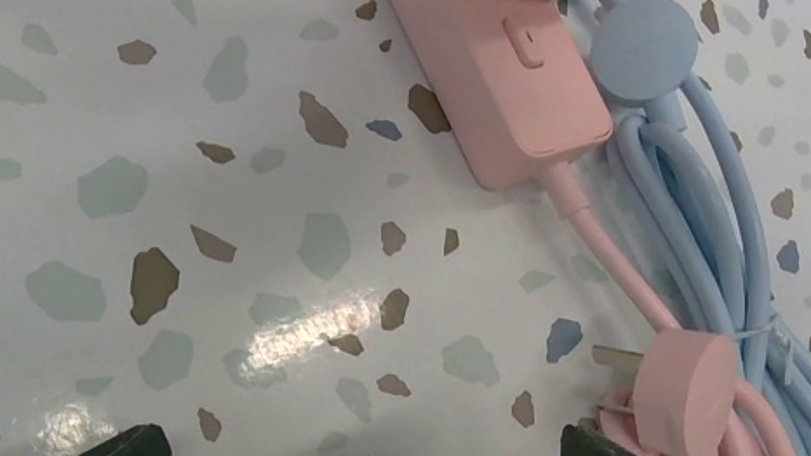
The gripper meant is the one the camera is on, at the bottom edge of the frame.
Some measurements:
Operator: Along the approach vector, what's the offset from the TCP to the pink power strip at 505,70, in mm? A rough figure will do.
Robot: 114 millimeters.
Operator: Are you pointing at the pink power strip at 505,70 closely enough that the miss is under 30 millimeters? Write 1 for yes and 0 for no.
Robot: 0
